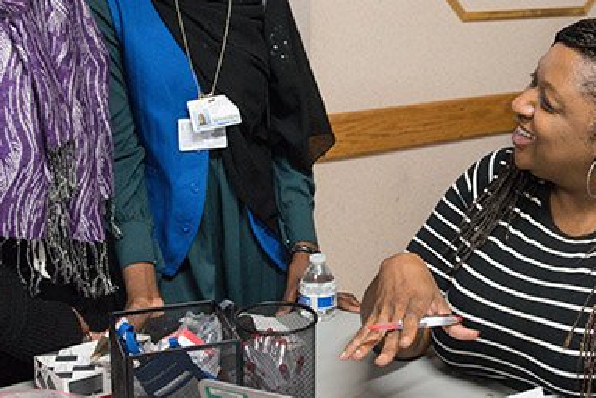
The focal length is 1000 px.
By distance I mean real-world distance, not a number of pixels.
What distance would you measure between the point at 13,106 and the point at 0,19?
141 mm

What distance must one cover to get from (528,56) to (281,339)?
2.61 metres

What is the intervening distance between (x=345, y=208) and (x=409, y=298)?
5.99 ft

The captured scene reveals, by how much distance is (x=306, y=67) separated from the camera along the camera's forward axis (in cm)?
214

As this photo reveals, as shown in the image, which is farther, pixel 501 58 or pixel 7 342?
pixel 501 58

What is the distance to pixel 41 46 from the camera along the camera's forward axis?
1680mm

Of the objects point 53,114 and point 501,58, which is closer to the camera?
point 53,114

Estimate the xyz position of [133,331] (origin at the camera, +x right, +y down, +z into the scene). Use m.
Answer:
(-0.22, 0.18, 1.41)

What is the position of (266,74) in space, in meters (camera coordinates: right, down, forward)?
(-0.07, -0.26, 2.09)

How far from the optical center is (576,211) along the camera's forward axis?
5.22 feet

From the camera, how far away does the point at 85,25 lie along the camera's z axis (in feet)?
5.90

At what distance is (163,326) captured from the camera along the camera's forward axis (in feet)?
4.80

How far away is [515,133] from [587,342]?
0.37 m

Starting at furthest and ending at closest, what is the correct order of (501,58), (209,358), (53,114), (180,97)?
(501,58)
(180,97)
(53,114)
(209,358)

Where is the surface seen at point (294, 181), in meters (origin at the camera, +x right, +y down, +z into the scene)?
(-0.01, -0.04, 2.12)

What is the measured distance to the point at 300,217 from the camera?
82.9 inches

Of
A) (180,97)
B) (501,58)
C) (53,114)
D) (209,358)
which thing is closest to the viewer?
(209,358)

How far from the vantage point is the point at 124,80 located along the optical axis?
200 centimetres

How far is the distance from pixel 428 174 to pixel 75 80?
2.03m

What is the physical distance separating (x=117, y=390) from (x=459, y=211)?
0.67 m

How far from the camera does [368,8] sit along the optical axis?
325 cm

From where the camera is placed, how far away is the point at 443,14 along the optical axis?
136 inches

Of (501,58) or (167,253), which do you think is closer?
(167,253)
